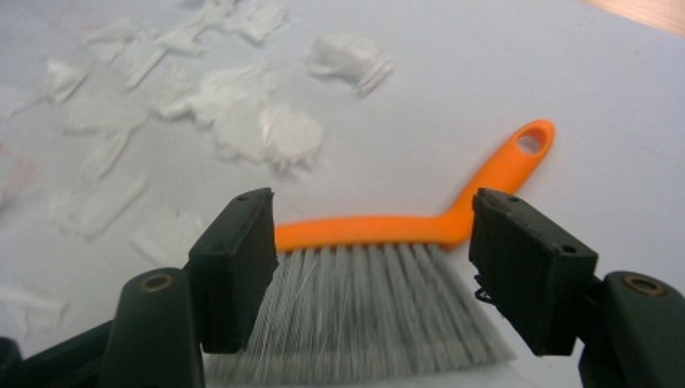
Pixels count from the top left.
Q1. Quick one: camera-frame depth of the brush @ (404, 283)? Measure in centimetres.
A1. 17.5 cm

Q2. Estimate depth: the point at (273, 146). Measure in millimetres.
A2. 228 mm

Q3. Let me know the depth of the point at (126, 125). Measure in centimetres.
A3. 24.1 cm

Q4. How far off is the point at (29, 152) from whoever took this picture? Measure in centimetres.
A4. 23.3 cm

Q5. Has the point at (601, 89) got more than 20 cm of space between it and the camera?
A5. Yes

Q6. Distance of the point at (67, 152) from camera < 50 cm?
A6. Yes

